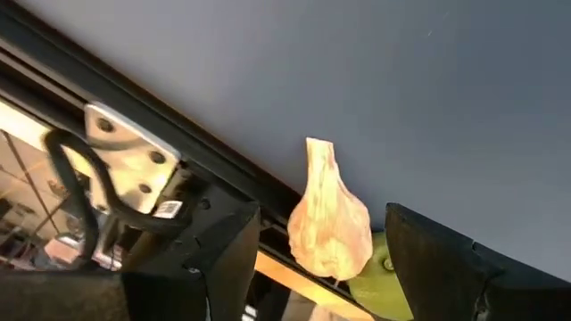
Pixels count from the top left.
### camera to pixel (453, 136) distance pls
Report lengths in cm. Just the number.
13.6

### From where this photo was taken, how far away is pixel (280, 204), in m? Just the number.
0.194

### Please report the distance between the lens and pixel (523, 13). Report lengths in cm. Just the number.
9.1

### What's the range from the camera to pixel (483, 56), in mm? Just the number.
105

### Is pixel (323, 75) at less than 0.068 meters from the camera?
no

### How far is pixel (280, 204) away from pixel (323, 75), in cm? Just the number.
9.4

